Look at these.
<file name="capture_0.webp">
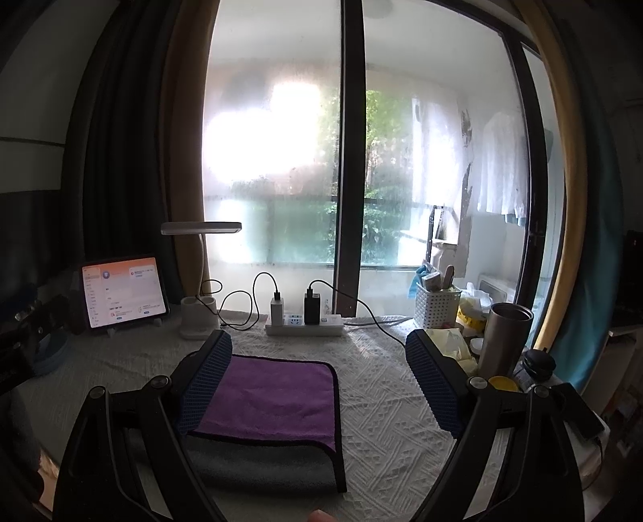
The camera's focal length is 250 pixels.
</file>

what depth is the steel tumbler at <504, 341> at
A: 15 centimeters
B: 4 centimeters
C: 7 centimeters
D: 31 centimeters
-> D: 31 centimeters
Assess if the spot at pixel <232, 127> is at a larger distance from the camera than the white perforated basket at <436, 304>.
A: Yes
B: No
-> A: Yes
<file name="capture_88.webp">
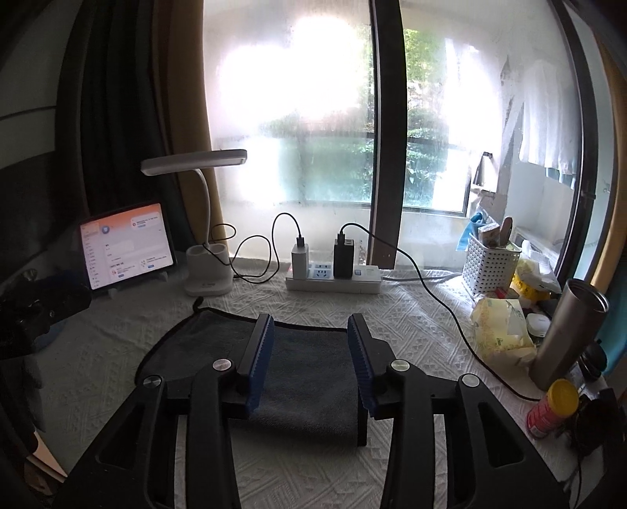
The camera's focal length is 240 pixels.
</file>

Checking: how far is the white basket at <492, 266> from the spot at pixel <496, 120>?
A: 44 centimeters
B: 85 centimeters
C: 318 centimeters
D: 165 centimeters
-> A: 44 centimeters
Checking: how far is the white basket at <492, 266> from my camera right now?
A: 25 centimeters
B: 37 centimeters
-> B: 37 centimeters
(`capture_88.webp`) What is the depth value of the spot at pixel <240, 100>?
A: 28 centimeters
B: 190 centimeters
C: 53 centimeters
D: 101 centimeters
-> C: 53 centimeters
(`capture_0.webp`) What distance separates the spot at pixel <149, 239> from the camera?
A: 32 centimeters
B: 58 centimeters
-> B: 58 centimeters
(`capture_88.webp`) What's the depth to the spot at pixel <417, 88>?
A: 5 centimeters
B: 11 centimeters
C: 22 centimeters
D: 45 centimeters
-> D: 45 centimeters
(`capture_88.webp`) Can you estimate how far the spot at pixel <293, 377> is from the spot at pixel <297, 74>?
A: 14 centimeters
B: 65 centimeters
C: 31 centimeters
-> B: 65 centimeters
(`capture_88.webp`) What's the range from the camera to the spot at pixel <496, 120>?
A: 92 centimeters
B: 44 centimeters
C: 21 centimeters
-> B: 44 centimeters
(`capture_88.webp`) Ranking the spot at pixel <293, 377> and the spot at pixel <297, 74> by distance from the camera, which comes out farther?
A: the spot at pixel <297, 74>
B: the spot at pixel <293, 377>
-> A: the spot at pixel <297, 74>
